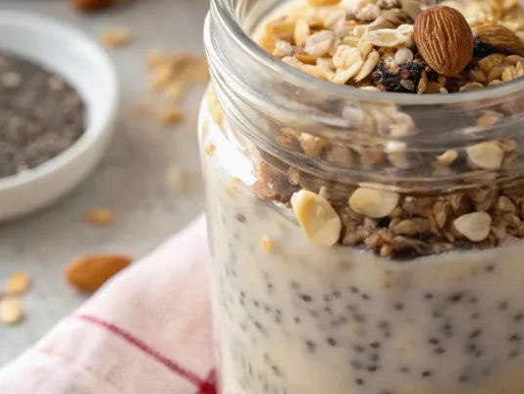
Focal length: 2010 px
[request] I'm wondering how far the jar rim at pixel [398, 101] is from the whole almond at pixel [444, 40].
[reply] That's roughly 24 mm.
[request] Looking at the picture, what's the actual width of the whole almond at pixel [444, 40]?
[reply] Close to 14 mm.
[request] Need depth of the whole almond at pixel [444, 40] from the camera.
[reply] The depth is 388 mm.
